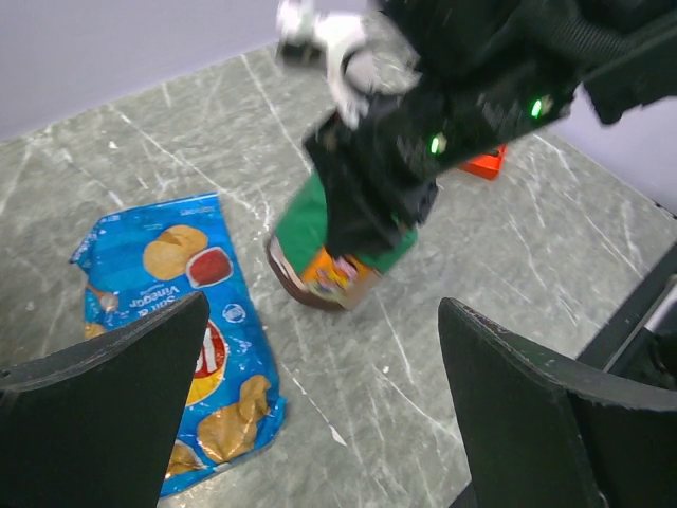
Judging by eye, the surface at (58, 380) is 73 millimetres from the camera.
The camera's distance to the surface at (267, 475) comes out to 389 millimetres.
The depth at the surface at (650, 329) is 513 millimetres.
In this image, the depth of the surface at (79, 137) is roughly 588 millimetres.
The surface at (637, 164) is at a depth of 678 millimetres.
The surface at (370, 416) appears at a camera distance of 427 millimetres.
